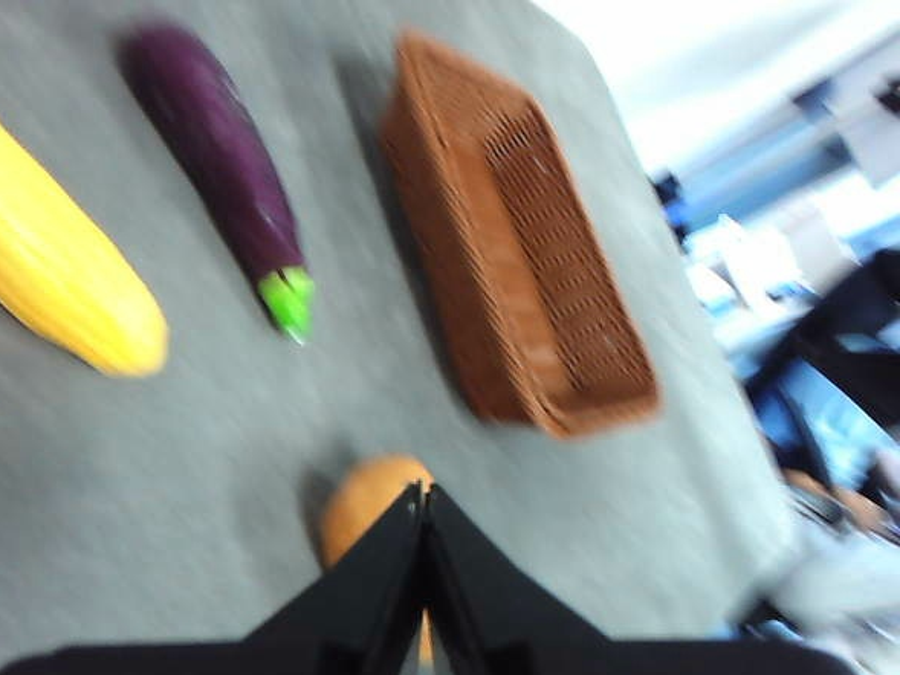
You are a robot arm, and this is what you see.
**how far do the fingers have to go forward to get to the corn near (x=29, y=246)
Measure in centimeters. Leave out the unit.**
12.2

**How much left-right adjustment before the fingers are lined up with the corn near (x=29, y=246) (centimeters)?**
left by 13.4

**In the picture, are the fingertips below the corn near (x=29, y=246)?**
yes

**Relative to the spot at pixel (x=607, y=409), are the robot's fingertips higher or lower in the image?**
lower

